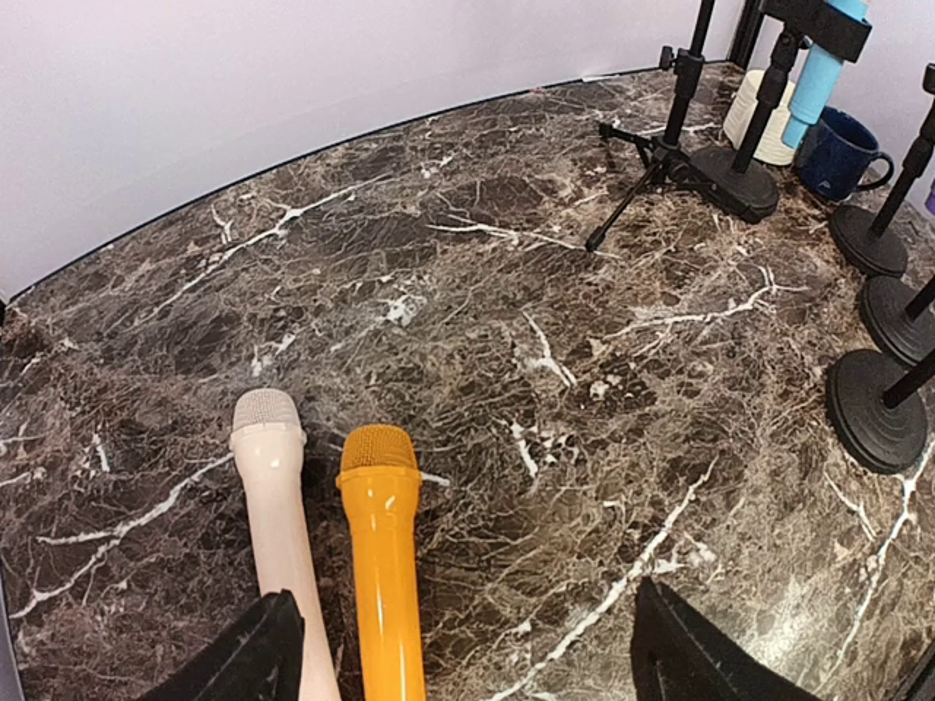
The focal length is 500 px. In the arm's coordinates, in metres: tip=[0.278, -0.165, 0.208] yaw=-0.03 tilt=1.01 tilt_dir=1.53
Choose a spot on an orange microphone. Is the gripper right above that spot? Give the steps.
Orange microphone: pixel (382, 478)
Going straight down, the gripper lands at: (461, 637)
Offset right in the image ~ -0.043 m
Offset up in the image ~ 0.084 m
Image right, in the arm's axes = (cos(yaw), sin(yaw)) = (cos(-0.03), sin(-0.03)) = (1.000, -0.030)
Image up, in the arm's axes = (-sin(yaw), cos(yaw)) = (0.030, 1.000)
Move = offset right * image right + offset up * image up = -0.043 * (1.000, -0.030) + 0.084 * (0.030, 1.000) = (-0.040, 0.085) m
Goal = tip + move = (0.278, -0.165) + (-0.040, 0.085) = (0.238, -0.080) m
Distance to move = sqrt((-0.040)**2 + 0.085**2) = 0.094 m
Lined up (within 0.02 m)? 0.094 >= 0.02, so no
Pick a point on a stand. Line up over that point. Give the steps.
Stand: pixel (874, 405)
Going straight down, the gripper lands at: (461, 637)
Offset right in the image ~ 0.336 m
Offset up in the image ~ 0.125 m
Image right, in the arm's axes = (cos(yaw), sin(yaw)) = (cos(-0.03), sin(-0.03)) = (1.000, -0.030)
Image up, in the arm's axes = (-sin(yaw), cos(yaw)) = (0.030, 1.000)
Move = offset right * image right + offset up * image up = 0.336 * (1.000, -0.030) + 0.125 * (0.030, 1.000) = (0.340, 0.115) m
Goal = tip + move = (0.278, -0.165) + (0.340, 0.115) = (0.618, -0.050) m
Distance to move = sqrt(0.340**2 + 0.115**2) = 0.359 m
Lined up before the move (within 0.02 m)? 0.359 >= 0.02, so no
